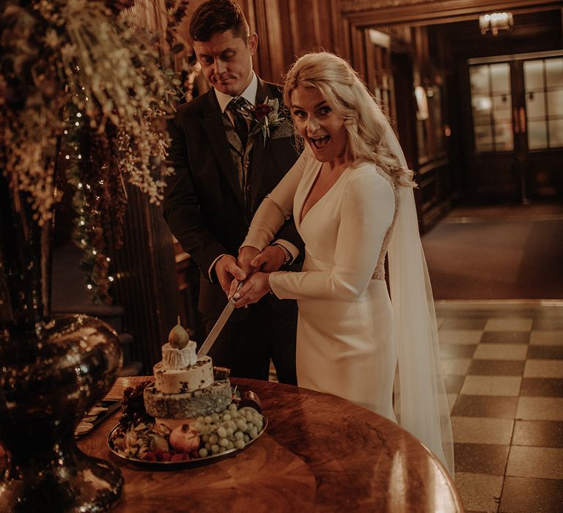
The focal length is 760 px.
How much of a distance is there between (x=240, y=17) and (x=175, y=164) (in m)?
0.61

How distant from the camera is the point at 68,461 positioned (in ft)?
4.87

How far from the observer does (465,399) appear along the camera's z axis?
4.52 m

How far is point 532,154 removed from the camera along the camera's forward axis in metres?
13.4

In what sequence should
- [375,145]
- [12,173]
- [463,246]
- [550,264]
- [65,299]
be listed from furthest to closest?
[463,246] → [550,264] → [65,299] → [375,145] → [12,173]

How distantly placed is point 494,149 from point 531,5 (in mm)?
8810

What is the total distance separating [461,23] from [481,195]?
3.08 metres

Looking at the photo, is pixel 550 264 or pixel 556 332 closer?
pixel 556 332

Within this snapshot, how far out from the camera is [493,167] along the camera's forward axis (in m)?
13.8

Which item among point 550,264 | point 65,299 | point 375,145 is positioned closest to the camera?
point 375,145

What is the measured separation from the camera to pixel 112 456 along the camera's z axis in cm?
171

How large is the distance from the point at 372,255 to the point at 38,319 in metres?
1.03

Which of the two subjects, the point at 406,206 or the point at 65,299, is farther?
the point at 65,299

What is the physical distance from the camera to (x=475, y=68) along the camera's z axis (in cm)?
1356

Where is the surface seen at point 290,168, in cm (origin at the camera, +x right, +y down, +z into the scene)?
(3, -32, 277)

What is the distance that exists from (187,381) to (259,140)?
1446 mm

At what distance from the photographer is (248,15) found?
5.57m

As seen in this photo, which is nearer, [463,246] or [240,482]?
[240,482]

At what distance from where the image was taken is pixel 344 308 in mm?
2291

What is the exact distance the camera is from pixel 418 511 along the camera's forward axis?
1.37 m

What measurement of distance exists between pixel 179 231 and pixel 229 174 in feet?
0.95

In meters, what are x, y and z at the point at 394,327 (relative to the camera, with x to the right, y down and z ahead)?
(0.37, 0.23, 2.47)

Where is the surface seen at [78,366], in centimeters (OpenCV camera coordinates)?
(-38, 20, 142)
